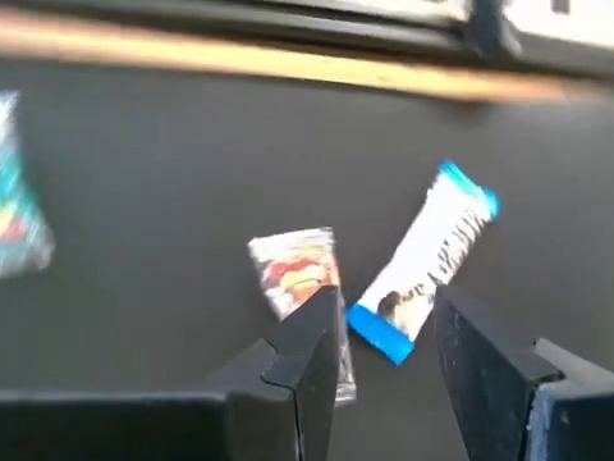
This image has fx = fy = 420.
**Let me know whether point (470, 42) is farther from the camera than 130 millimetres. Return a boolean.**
True

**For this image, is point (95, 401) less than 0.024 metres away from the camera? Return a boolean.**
False

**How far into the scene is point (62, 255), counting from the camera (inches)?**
Around 7.7 inches.

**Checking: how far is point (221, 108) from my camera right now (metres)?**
That's 0.213 metres.

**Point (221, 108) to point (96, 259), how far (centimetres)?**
Estimated: 9.2 centimetres.

